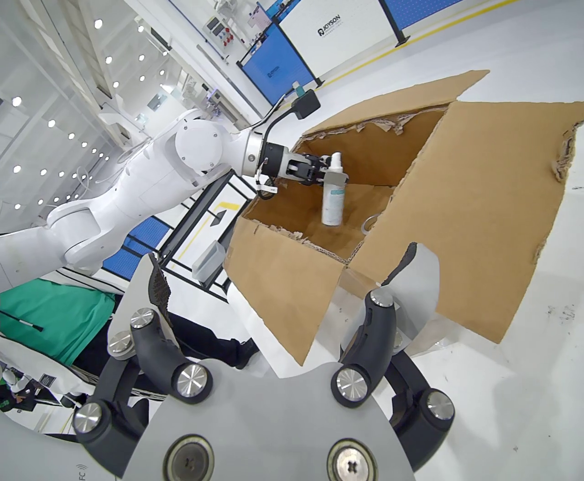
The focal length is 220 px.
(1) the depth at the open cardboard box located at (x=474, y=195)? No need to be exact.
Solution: The camera is 17 cm from the open cardboard box located at (x=474, y=195).
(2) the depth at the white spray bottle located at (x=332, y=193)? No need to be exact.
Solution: The camera is 38 cm from the white spray bottle located at (x=332, y=193).
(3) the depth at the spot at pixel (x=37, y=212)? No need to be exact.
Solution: The camera is 428 cm from the spot at pixel (x=37, y=212).
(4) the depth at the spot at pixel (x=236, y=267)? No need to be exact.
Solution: The camera is 40 cm from the spot at pixel (x=236, y=267).
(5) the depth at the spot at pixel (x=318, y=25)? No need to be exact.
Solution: The camera is 275 cm from the spot at pixel (x=318, y=25).
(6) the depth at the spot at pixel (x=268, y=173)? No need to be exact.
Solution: The camera is 38 cm from the spot at pixel (x=268, y=173).
